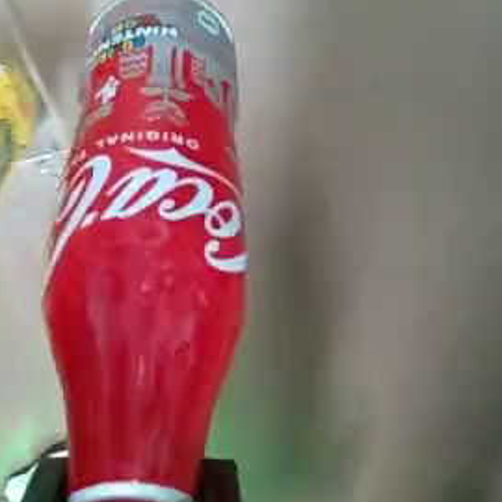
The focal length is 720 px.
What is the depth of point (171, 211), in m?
0.165
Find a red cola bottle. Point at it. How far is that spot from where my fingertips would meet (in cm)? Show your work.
Where the fingertips would meet: at (139, 495), depth ≈ 15.6 cm
Red cola bottle: at (144, 302), depth ≈ 15.2 cm
Forward = object depth − fingertip depth = 15.2 − 15.6 = -0.4 cm
Right of the fingertips ≈ 0.1 cm
Down from the fingertips ≈ -4.2 cm
Distance = √(forward² + right² + down²) = √((-0.4)² + 0.1² + (-4.2)²) = 4.2 cm
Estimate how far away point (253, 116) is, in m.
0.443
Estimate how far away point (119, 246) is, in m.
0.158
